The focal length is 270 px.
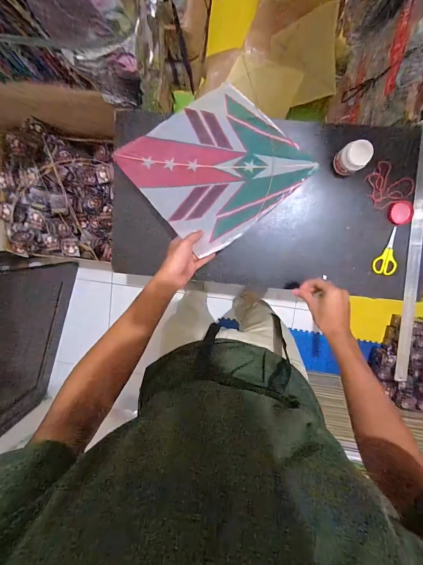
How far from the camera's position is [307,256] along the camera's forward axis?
0.68m

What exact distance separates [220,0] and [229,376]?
5.373ft

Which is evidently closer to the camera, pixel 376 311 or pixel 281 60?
pixel 281 60

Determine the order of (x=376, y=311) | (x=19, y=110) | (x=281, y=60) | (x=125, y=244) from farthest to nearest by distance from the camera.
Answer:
(x=376, y=311)
(x=281, y=60)
(x=19, y=110)
(x=125, y=244)

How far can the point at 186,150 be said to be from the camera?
2.074 ft

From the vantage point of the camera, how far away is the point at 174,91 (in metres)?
1.25

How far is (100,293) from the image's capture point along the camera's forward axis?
162.9 centimetres

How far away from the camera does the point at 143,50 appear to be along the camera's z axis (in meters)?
0.58

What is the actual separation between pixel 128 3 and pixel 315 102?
0.96m

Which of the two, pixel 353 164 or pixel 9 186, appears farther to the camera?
pixel 9 186

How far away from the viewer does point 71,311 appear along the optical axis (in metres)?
1.56

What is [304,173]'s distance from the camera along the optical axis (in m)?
0.57

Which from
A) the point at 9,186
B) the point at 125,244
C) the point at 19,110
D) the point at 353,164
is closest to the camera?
the point at 353,164

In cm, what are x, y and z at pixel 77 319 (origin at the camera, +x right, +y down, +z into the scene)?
(-77.3, 21.2, 159.7)

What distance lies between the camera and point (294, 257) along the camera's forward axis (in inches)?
26.89

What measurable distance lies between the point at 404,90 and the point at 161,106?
0.88 metres

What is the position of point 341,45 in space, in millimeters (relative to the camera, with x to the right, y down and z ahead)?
(490, -894, 995)

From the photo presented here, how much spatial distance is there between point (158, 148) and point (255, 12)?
1199 millimetres

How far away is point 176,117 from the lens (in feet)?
2.11

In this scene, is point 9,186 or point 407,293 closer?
point 407,293

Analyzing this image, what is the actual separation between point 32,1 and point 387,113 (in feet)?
2.60

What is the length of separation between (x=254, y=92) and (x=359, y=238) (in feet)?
3.33

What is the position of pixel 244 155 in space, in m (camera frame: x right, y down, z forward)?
(0.076, -0.289, 0.609)
